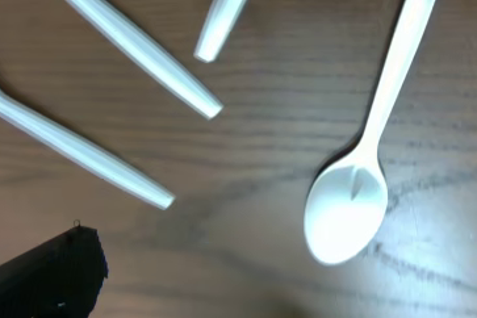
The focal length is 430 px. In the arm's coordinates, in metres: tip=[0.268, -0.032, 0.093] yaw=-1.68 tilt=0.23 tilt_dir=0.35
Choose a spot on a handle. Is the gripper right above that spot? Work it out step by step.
Handle: at (66, 143)
Where the gripper would land: (319, 116)
Error right in the image ≈ -0.130 m
Error up in the image ≈ -0.020 m
Image right, in the arm's axes = (cos(yaw), sin(yaw)) = (cos(-1.68), sin(-1.68)) = (-0.109, -0.994)
Image up, in the arm's axes = (-sin(yaw), cos(yaw)) = (0.994, -0.109)
Move = error right × image right + error up × image up = -0.130 × (-0.109, -0.994) + (-0.020) × (0.994, -0.109) = (-0.006, 0.131) m
New position = tip + move = (0.268, -0.032) + (-0.006, 0.131) = (0.262, 0.099) m
Length of the move = √((-0.006)² + 0.131²) = 0.131 m
Lined up (within 0.02 m)? 0.131 ≥ 0.02, so no
